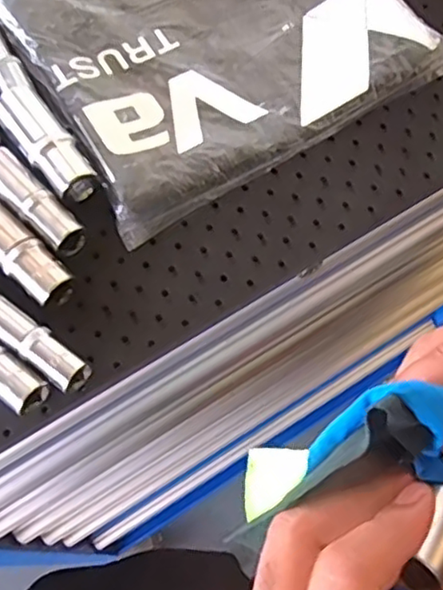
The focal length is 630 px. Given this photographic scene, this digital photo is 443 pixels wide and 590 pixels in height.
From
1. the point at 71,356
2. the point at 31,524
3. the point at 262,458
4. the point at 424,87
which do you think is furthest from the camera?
the point at 31,524

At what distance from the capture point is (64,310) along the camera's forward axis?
1.227 feet

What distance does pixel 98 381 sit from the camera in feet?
1.174

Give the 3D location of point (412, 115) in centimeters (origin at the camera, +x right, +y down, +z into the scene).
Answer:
(12.7, -11.9, 41.5)

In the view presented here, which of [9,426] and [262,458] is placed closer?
[262,458]

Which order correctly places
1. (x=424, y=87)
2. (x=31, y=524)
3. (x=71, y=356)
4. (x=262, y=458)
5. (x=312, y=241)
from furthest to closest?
(x=31, y=524) > (x=424, y=87) > (x=312, y=241) > (x=71, y=356) > (x=262, y=458)

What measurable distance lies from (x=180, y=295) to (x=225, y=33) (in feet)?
0.631

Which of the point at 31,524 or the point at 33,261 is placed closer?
the point at 33,261

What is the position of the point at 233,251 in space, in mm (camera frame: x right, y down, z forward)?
(8, -26, 383)

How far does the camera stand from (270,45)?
429mm

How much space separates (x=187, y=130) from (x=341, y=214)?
0.111 metres

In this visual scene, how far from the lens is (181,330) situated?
1.205 feet

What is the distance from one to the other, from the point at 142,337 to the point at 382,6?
0.893 ft

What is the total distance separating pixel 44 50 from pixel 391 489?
36.3 centimetres

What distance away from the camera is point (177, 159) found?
15.18 inches

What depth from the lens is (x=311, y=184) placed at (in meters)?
0.400

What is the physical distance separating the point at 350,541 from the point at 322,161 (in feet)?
0.897

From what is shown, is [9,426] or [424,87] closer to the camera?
[9,426]

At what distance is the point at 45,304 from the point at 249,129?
0.163 metres

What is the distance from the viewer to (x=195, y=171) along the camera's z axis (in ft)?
1.261

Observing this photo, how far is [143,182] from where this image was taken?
1.247 feet

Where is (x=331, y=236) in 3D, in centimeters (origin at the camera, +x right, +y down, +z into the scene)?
(6.8, -3.6, 38.4)

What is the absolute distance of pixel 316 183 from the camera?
400 millimetres
